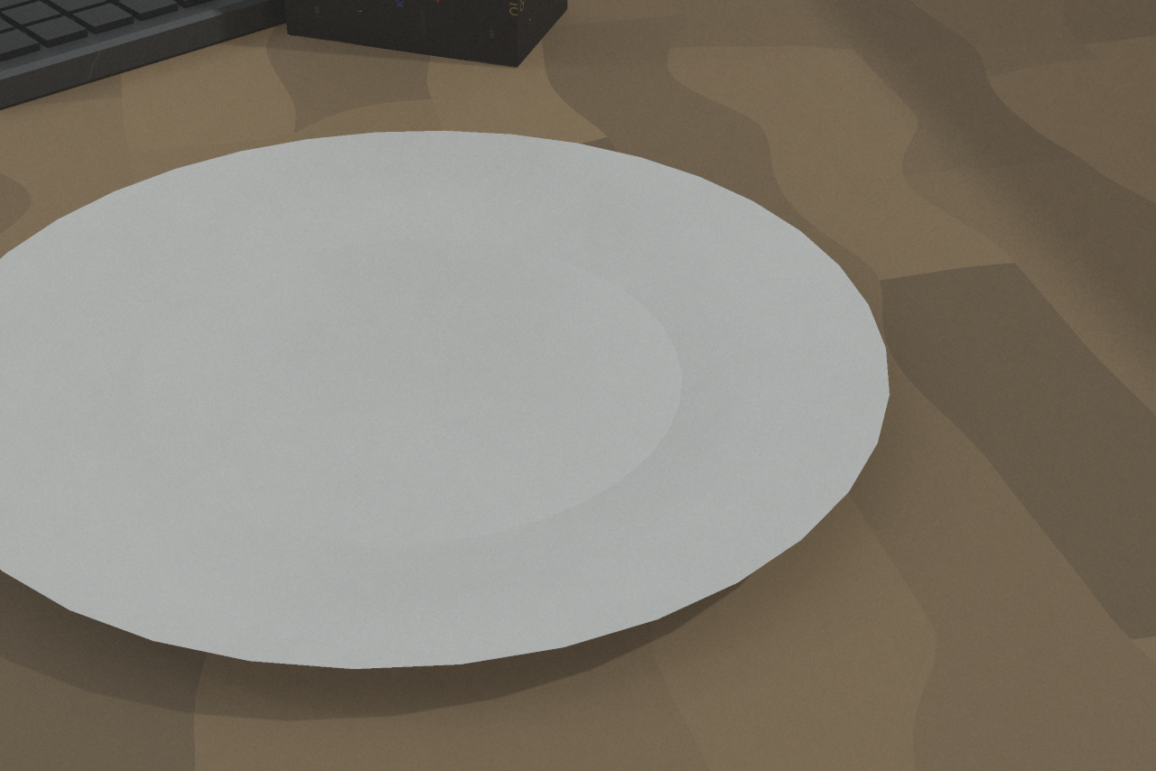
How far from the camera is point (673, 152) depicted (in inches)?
24.17

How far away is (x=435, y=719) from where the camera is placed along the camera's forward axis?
0.388m

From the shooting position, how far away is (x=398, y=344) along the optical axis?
1.654ft

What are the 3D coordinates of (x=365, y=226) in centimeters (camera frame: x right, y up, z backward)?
(-6.6, 4.9, -55.6)

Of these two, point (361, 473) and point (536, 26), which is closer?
point (361, 473)

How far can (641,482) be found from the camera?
0.449 m

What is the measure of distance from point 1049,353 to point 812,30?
0.771 ft

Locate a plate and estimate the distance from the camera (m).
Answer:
(420, 398), 0.482 m

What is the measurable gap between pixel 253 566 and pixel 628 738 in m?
0.096

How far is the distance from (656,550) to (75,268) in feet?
0.678

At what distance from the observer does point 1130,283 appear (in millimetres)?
544

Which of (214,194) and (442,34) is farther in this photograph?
(442,34)

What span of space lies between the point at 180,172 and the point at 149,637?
0.219 m

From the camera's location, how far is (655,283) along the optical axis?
0.529 meters

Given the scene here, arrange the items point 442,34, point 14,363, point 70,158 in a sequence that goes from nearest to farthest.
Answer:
point 14,363, point 70,158, point 442,34

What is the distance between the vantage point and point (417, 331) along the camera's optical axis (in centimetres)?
51.0

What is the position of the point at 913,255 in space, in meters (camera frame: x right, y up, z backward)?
(0.104, 0.040, -0.557)

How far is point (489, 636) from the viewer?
0.390 meters
